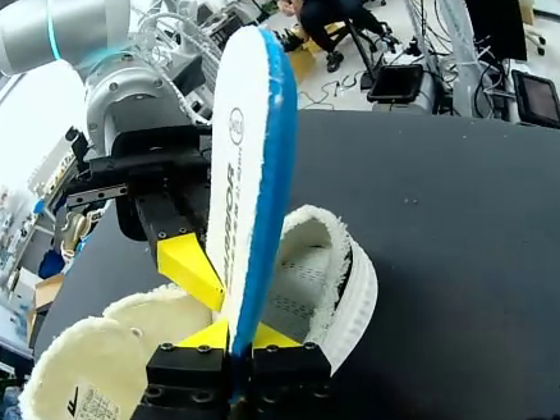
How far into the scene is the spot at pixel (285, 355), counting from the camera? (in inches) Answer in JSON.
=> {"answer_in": 3.2}
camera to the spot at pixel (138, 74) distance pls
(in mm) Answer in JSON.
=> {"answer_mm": 202}
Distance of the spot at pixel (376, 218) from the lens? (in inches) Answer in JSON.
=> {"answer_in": 7.3}
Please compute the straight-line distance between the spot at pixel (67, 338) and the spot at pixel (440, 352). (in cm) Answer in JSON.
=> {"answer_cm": 18.3}
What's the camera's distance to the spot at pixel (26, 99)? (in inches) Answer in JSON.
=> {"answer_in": 100.9}
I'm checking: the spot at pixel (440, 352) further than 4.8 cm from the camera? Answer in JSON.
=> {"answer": true}
